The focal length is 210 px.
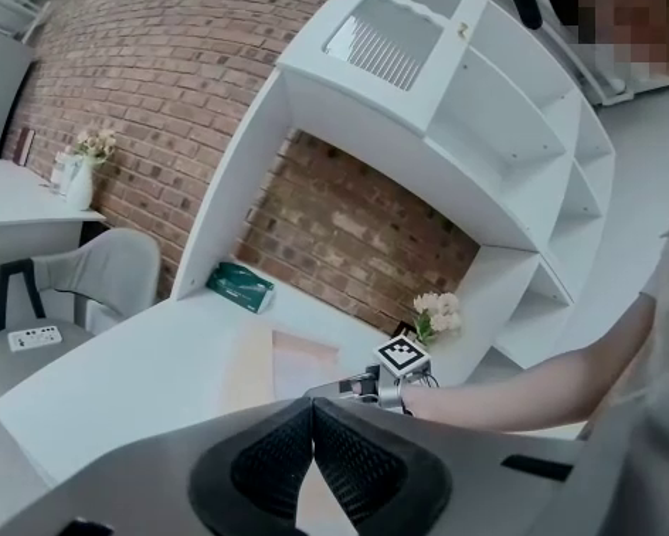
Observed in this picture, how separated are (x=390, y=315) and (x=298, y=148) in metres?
0.64

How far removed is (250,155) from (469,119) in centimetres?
66.8

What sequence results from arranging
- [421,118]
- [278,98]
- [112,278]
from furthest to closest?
[112,278]
[278,98]
[421,118]

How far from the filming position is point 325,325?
0.65 metres

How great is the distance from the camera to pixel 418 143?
15.09 inches

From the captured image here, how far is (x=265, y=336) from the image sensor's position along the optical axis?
334 mm

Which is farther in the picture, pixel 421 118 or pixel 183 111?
pixel 183 111

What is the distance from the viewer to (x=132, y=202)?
1.934 ft

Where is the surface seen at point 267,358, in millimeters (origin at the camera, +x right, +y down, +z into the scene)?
(-97, 131, 283)

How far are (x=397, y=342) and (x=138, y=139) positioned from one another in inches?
41.35

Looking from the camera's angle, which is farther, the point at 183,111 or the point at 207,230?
the point at 183,111

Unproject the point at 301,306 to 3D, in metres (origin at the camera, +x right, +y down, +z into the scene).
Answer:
(-0.100, 0.118, 0.630)

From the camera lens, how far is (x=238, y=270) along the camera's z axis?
1.762 feet

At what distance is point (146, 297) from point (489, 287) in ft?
3.20

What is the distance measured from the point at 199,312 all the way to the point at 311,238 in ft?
1.33

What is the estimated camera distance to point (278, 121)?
0.45 metres

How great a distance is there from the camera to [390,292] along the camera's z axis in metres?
0.74

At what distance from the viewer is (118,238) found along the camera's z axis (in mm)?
488

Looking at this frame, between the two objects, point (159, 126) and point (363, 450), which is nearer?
point (363, 450)

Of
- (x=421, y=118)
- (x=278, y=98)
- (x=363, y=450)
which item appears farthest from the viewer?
(x=278, y=98)

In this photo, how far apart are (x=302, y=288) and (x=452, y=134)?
707mm

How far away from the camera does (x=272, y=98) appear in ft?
1.18

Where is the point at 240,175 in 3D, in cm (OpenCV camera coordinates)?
(-19.4, -20.2, 41.5)
